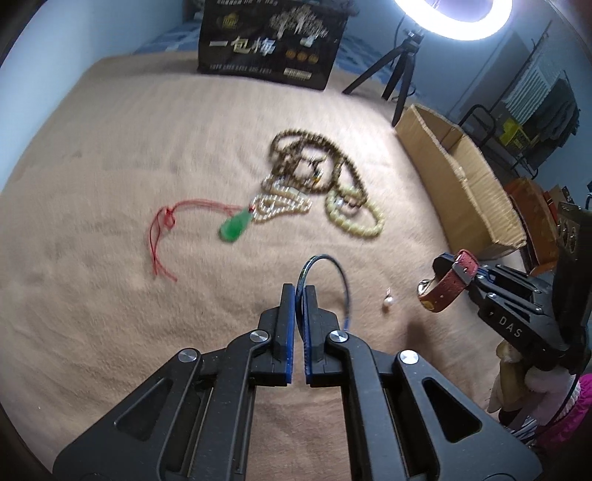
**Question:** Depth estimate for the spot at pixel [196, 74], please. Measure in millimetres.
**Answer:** It's 294 millimetres away.

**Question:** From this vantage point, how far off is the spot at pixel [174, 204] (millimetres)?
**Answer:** Approximately 178 millimetres.

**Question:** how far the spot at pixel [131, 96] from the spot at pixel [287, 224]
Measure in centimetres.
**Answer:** They're about 32.0 centimetres apart.

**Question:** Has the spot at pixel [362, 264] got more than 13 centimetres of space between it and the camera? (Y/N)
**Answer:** Y.

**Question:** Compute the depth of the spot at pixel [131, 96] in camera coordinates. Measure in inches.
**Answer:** 9.2 inches, roughly.

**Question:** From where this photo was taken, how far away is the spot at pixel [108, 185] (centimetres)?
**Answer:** 16.5 centimetres or so.

